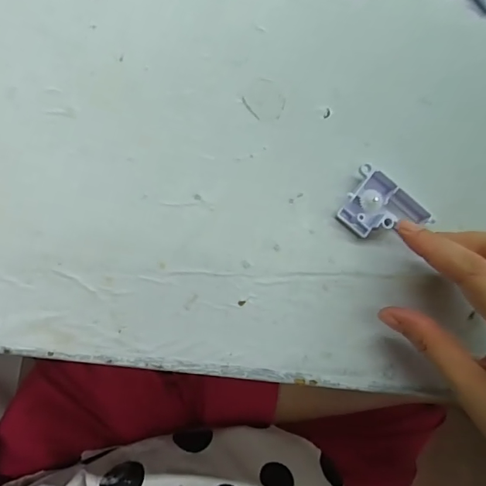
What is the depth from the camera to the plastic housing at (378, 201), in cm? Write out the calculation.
Opposite edges: (361, 165), (430, 223)
Real size across the view ≈ 5.3 cm
Apparent size = √((430 - 361)² + (223 - 165)²) = 90 px
Focal length ≈ 460 px
Depth = focal length × real size / apparent size = 460 × 5.3 / 90 = 27.1 cm
